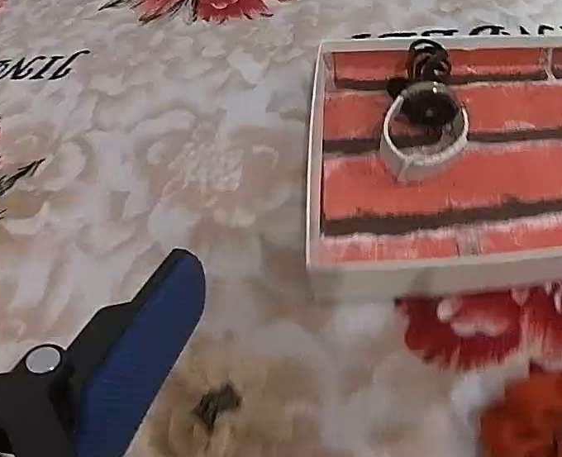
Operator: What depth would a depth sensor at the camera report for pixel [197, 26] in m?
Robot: Its depth is about 0.540 m.
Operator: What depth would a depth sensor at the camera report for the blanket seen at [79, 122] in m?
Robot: Its depth is about 0.446 m.
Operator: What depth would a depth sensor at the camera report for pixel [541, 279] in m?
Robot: Its depth is about 0.264 m.
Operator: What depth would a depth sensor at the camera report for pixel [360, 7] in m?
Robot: Its depth is about 0.520 m.
